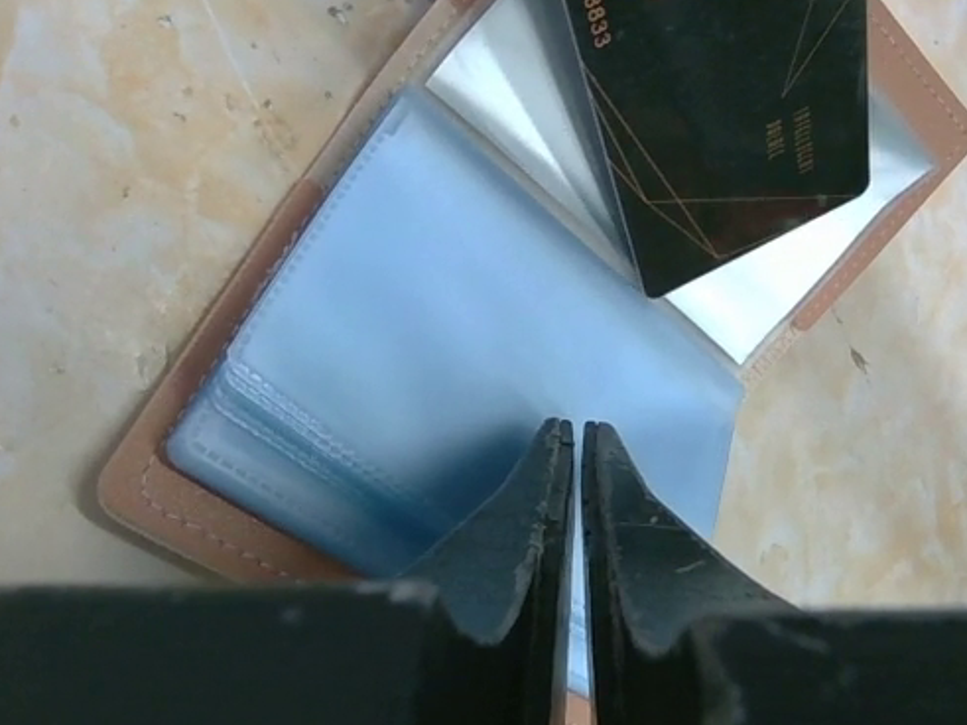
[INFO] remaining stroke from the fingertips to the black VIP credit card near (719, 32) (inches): 1.9
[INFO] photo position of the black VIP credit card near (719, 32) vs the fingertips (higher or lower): higher
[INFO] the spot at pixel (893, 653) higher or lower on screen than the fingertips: lower
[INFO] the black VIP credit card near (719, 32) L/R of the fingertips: right
